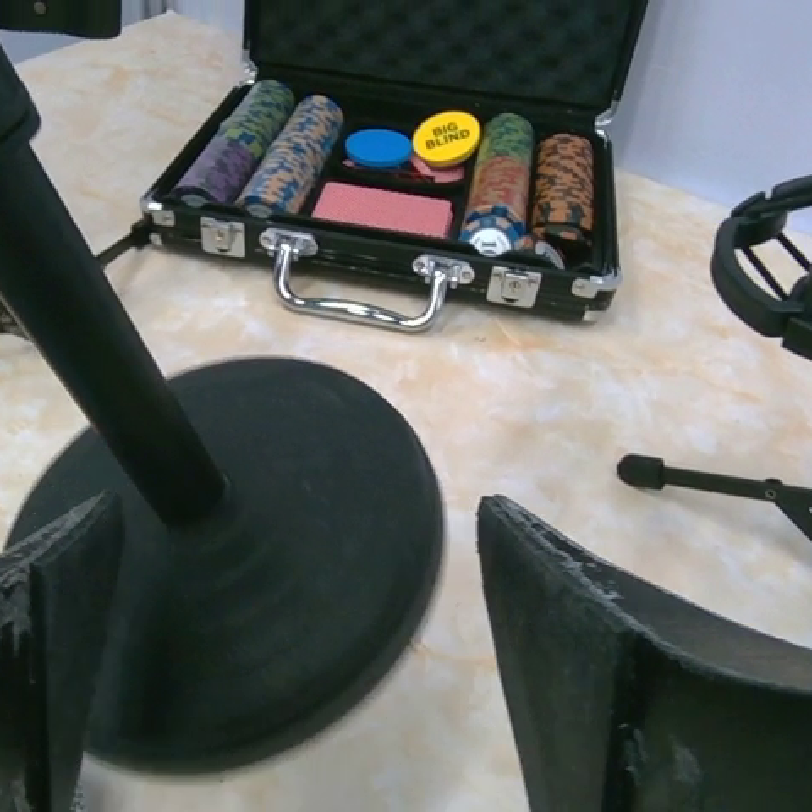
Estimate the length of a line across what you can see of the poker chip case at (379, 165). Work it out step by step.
Physical size: about 31.4 cm
Endpoints: (168, 165), (613, 165)
Size in pixels = 613 - 168 = 445 px
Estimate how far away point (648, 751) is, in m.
0.074
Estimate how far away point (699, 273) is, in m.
0.495
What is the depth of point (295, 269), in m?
0.476
